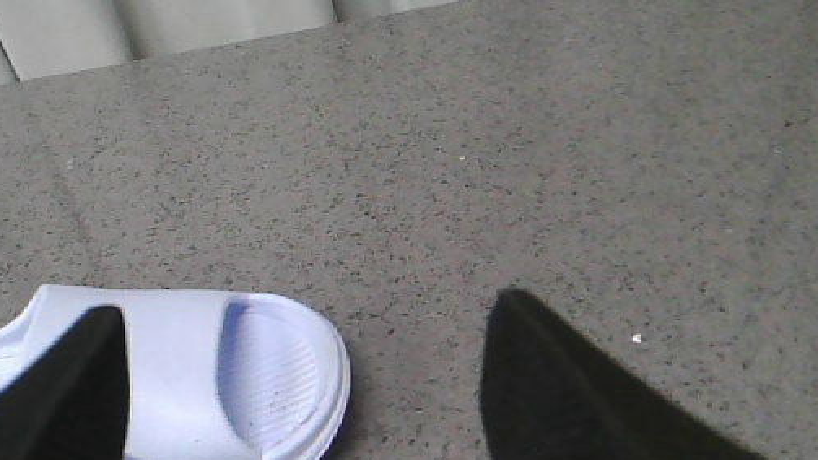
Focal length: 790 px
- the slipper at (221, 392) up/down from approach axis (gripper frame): Down: 4.9 in
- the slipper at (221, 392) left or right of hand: Left
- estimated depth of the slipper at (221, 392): 11.8 in
